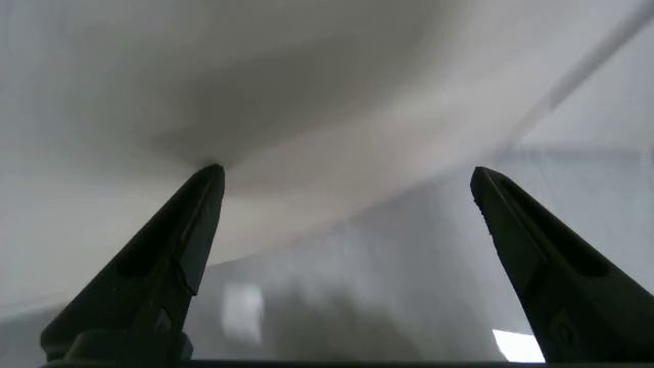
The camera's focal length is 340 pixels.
1. Work out how far point (295, 346) is from the camera's viewpoint. Round it.
The depth is 72 cm.
2. Work out how far point (389, 342) is from the camera's viewpoint. Round it.
The depth is 65 cm.
3. Work out how far point (582, 225) is from the camera's viewpoint. Round it.
The depth is 54 cm.
4. Work out how far point (480, 229) is from the camera's viewpoint. Round it.
The depth is 58 cm.
